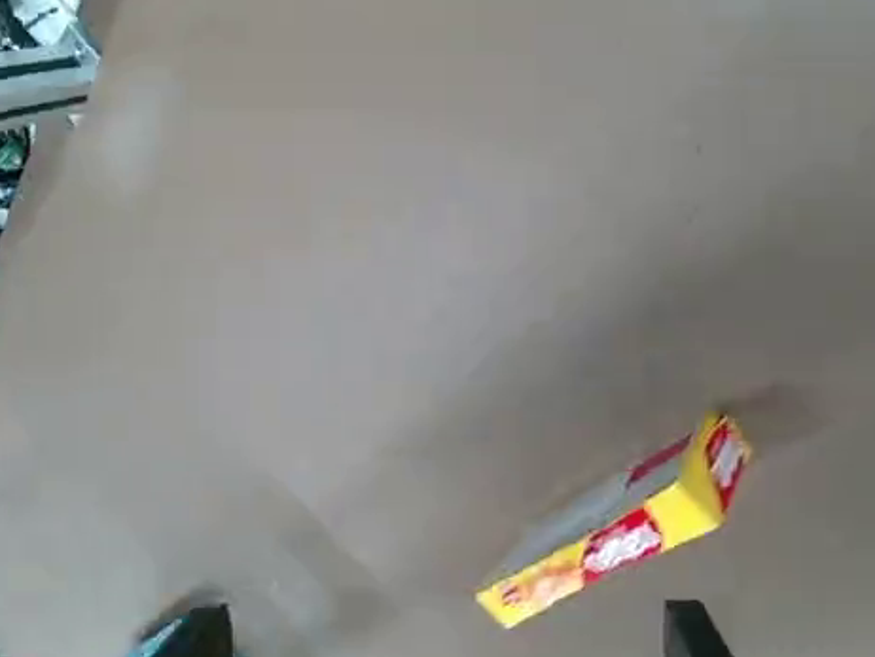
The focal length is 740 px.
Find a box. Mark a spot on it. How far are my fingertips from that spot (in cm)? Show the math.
Where the fingertips would meet: pixel (454, 610), depth ≈ 15.6 cm
Box: pixel (667, 500), depth ≈ 42.1 cm
Forward = object depth − fingertip depth = 42.1 − 15.6 = 26.5 cm
Right of the fingertips ≈ 10.8 cm
Down from the fingertips ≈ 3.0 cm
Total distance = √(forward² + right² + down²) = √(26.5² + 10.8² + 3.0²) = 28.8 cm
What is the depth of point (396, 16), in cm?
44.6
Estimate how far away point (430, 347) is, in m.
0.559
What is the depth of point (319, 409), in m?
0.644
